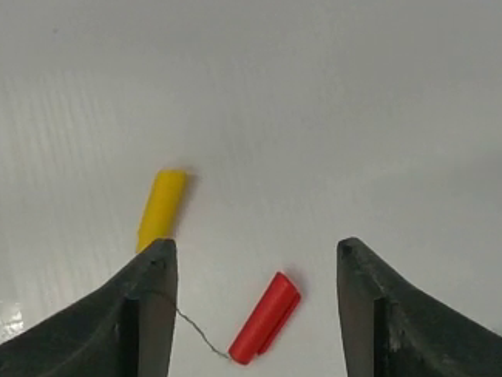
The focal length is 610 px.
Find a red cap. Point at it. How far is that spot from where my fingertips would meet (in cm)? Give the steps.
Where the fingertips would meet: at (255, 251), depth ≈ 15.0 cm
Red cap: at (278, 302), depth ≈ 25.3 cm
Ahead = object depth − fingertip depth = 25.3 − 15.0 = 10.3 cm
Right of the fingertips ≈ 0.9 cm
Down from the fingertips ≈ 3.2 cm
Distance = √(ahead² + right² + down²) = √(10.3² + 0.9² + 3.2²) = 10.8 cm
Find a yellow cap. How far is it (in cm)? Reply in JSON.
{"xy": [169, 183], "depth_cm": 26.5}
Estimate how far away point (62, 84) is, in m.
0.286
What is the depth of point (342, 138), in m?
0.259
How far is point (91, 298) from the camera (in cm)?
10.4
